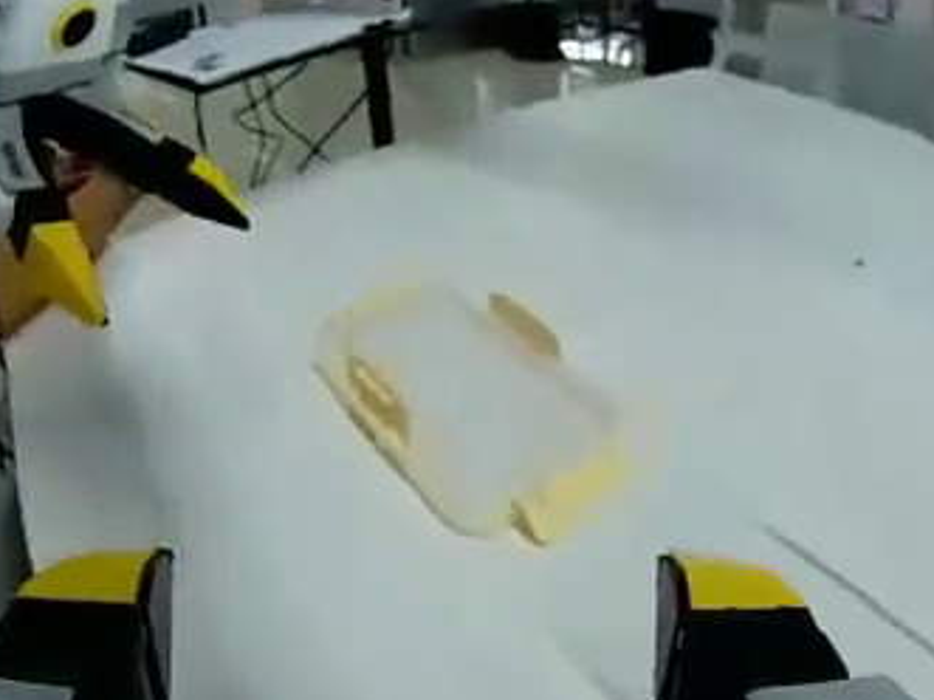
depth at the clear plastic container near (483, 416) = 12.1 inches
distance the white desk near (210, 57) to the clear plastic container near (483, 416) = 20.0 inches
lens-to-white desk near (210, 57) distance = 23.7 inches
